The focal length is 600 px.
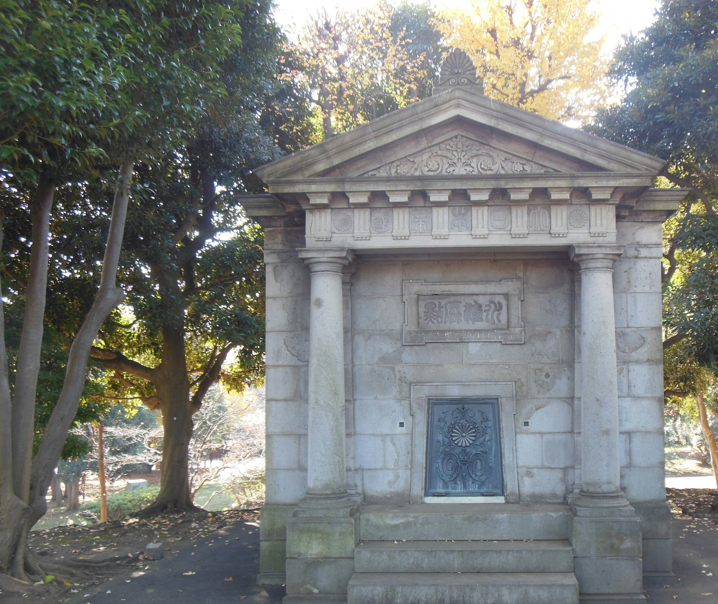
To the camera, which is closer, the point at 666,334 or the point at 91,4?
the point at 91,4

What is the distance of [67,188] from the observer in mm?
9094

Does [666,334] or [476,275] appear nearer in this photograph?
[476,275]

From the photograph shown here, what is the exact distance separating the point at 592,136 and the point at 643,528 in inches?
195

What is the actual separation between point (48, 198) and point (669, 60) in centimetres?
1231

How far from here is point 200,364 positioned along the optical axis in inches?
672

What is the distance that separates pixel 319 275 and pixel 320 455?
7.33 ft

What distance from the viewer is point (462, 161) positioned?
7.61 metres

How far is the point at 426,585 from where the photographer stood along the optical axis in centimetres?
687

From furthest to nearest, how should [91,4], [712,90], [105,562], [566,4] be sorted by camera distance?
[566,4] > [712,90] > [105,562] > [91,4]

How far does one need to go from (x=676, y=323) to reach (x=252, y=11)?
9612 millimetres

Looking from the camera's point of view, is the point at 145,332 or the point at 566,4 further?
the point at 566,4

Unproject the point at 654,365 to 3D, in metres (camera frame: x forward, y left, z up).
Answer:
(7.98, -3.90, -0.85)

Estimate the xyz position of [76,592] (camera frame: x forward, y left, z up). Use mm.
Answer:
(7766, 3633, -3729)

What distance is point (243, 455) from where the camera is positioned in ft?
89.8

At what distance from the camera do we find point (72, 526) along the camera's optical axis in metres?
12.9

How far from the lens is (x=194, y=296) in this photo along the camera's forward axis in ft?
43.2

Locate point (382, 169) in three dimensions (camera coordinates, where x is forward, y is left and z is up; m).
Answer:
(7.67, -0.29, 1.68)

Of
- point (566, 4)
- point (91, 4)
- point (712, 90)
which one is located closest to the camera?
point (91, 4)

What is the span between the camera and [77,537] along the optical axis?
1152 centimetres

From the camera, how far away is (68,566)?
8.48m

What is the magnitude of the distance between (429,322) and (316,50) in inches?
561

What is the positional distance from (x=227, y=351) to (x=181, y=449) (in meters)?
2.54
